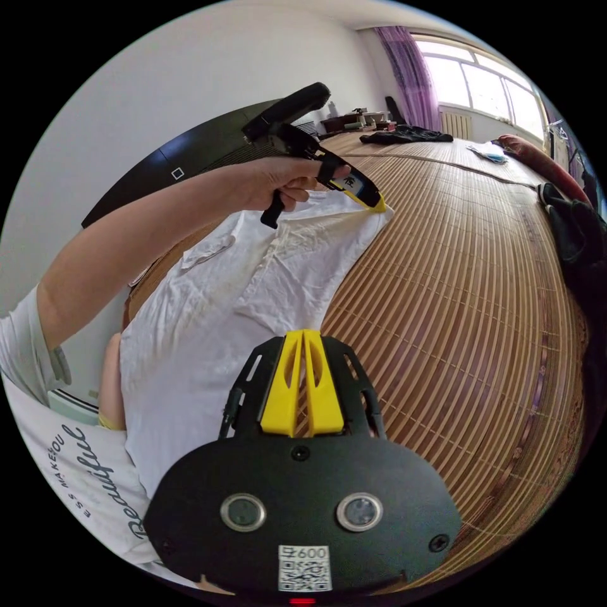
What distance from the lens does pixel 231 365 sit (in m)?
0.323

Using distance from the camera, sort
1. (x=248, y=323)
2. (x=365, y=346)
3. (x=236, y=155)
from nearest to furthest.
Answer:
(x=365, y=346) → (x=248, y=323) → (x=236, y=155)

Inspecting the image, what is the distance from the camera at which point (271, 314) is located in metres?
0.348

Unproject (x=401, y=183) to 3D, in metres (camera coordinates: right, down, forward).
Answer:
(0.333, -0.416, 0.440)

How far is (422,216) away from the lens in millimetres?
332

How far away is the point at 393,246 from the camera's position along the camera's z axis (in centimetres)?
32.2

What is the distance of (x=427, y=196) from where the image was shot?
36.4cm

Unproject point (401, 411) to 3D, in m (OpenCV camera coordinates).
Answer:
(0.129, 0.128, 0.186)

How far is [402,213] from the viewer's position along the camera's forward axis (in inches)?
14.22

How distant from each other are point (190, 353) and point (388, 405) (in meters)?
0.430

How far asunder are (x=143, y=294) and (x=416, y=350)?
1.217 metres

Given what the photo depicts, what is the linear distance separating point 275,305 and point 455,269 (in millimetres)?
350

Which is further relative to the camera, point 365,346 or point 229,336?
point 229,336

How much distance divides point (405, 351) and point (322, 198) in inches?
20.36

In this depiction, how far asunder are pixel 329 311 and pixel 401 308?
0.120 m

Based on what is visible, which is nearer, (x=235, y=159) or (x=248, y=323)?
(x=248, y=323)

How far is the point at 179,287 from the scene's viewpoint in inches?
23.80

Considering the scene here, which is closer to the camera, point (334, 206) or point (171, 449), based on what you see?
point (171, 449)

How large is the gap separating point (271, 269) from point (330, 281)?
14.6 centimetres

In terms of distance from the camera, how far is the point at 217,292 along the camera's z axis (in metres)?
0.460

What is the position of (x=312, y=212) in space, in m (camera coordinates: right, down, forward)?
(0.038, -0.291, 0.484)

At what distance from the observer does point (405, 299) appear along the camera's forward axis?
0.849ft

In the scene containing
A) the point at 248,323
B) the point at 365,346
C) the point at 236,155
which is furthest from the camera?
the point at 236,155
